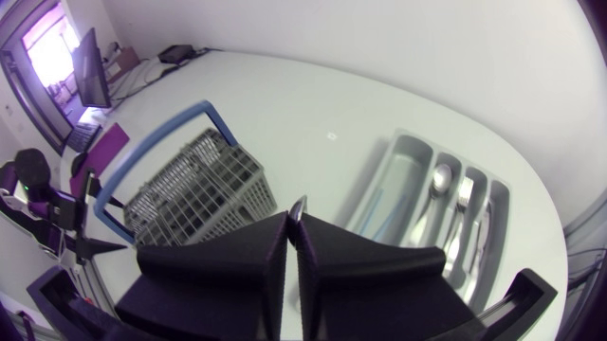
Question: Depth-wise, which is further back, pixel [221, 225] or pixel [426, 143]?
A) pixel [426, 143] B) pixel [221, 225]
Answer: A)

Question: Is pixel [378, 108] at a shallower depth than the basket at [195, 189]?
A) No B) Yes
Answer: A)

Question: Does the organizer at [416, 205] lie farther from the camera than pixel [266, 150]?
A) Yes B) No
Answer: B)

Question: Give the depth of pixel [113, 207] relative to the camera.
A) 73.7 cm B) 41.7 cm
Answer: B)

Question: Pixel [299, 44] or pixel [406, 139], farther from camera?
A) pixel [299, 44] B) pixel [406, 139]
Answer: A)

